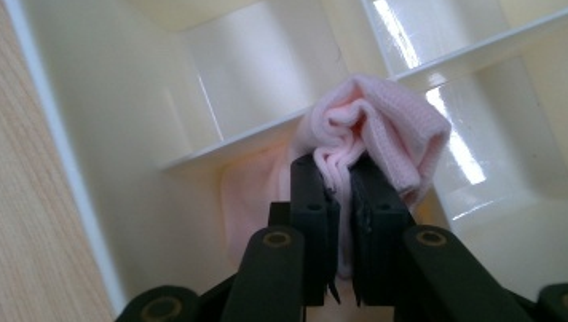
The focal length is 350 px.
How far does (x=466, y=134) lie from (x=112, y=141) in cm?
11.8

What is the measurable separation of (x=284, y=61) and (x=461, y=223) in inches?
3.64

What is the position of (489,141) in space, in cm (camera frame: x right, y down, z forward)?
(7.8, -0.8, 12.7)

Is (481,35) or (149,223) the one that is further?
(481,35)

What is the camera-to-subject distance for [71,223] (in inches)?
5.73

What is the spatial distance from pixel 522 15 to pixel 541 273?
0.312 feet

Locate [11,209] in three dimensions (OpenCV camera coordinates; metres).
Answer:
(-0.112, 0.020, 0.148)

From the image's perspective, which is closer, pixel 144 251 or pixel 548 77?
pixel 144 251

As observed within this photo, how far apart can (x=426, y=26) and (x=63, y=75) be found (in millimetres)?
121

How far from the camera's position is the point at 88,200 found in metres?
0.06

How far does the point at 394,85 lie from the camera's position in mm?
83

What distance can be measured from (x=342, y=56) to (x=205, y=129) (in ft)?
0.20

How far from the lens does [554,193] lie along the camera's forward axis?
12.4 cm

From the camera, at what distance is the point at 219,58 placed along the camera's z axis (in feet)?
0.45

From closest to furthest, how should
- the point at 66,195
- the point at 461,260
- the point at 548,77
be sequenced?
the point at 461,260, the point at 548,77, the point at 66,195

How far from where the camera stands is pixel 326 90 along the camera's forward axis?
13.4 centimetres

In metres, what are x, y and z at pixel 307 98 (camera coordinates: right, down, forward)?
(0.009, -0.024, 0.134)

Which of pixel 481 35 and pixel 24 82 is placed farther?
pixel 24 82

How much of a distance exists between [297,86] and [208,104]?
3.6 cm

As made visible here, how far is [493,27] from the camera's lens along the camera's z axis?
127 mm

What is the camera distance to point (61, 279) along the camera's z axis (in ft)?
0.48

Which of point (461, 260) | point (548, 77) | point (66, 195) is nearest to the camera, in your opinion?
point (461, 260)

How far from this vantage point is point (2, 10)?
0.494 ft
